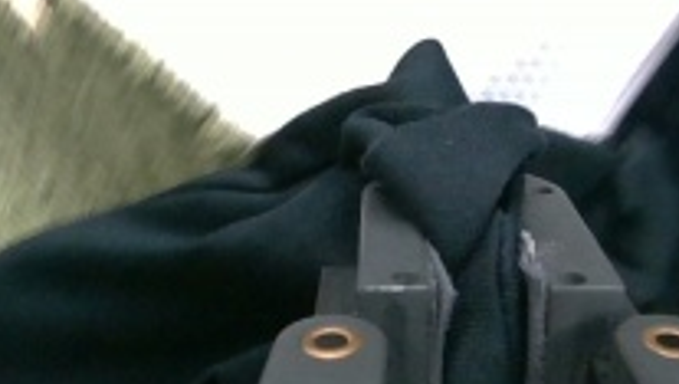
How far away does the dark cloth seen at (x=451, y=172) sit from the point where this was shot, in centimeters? 9.7
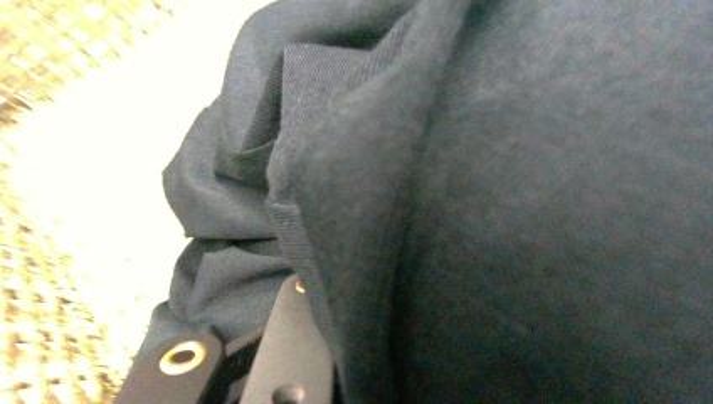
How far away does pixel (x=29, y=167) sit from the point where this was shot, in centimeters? 21.2
